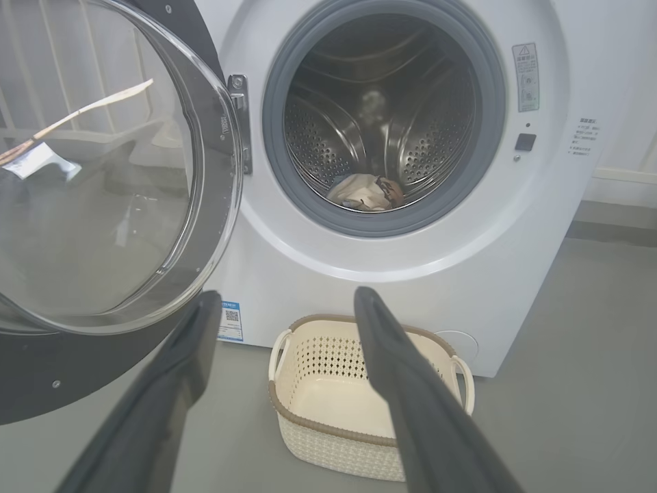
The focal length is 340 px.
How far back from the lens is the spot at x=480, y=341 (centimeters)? 59.9 centimeters
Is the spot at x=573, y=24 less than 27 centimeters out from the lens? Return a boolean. false
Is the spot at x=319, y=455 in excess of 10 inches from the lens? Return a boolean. true
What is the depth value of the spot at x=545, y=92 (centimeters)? 41.0 centimeters
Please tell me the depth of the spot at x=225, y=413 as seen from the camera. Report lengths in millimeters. 559 millimeters
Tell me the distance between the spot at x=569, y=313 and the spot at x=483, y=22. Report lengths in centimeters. 76.0 centimeters
